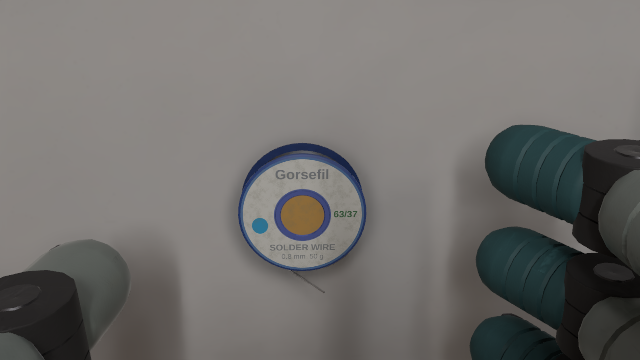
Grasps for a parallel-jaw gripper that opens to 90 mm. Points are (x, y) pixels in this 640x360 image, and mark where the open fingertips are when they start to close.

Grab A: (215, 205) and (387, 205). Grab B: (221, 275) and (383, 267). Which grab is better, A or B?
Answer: A

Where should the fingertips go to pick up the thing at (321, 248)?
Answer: [[216, 203], [386, 201]]

